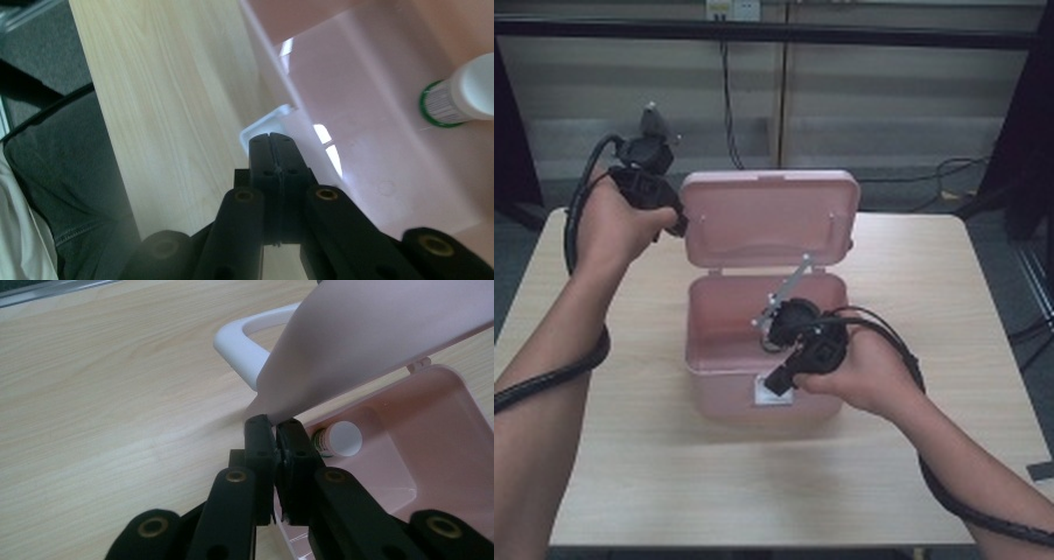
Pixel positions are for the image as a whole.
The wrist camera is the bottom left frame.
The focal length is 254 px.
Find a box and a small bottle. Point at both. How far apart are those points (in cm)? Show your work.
Box: pixel (443, 432), depth ~ 27.6 cm
Small bottle: pixel (340, 438), depth ~ 28.1 cm
Gap across the image ~ 11.2 cm
Depth gap = 28.1 - 27.6 = 0.5 cm
Straight-line distance = sqrt(gap across the image**2 + depth gap**2) = sqrt(11.2**2 + 0.5**2) = 11.2 cm
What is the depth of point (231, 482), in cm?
7.1
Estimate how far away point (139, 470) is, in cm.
30.2
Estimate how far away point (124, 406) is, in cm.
31.5
